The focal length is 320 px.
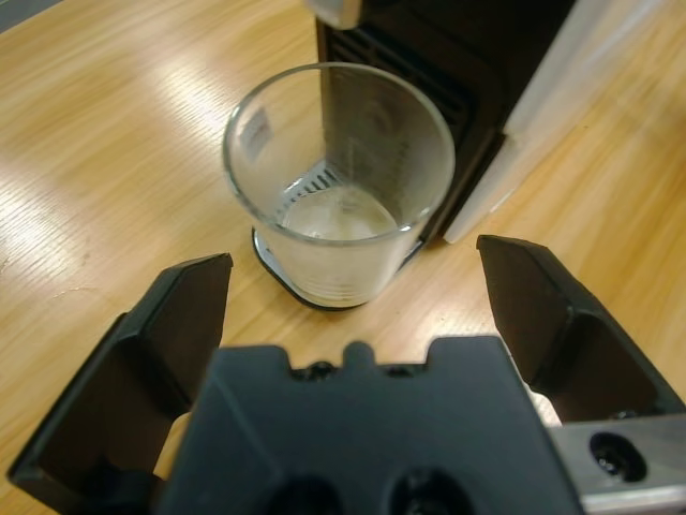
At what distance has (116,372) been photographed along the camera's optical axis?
68 mm

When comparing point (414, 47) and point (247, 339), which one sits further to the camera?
point (247, 339)

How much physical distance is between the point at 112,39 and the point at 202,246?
0.22m

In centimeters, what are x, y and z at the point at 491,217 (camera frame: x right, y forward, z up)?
(9.8, 22.1, 4.2)

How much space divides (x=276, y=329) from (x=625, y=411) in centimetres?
15.9

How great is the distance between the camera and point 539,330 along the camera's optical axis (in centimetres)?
8.3

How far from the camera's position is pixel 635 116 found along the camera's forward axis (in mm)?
265

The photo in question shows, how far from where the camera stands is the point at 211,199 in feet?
0.71

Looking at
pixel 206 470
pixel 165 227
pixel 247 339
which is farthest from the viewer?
pixel 165 227

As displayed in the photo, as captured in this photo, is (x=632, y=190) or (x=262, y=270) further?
(x=632, y=190)

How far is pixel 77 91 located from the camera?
0.24 meters

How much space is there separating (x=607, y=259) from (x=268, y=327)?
0.749 ft

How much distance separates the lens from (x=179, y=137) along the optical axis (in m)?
0.23

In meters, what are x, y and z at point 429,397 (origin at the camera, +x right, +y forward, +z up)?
(0.012, 0.049, -0.018)

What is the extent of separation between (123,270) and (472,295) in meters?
0.22

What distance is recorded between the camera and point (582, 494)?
0.04 metres

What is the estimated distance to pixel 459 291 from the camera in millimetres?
201
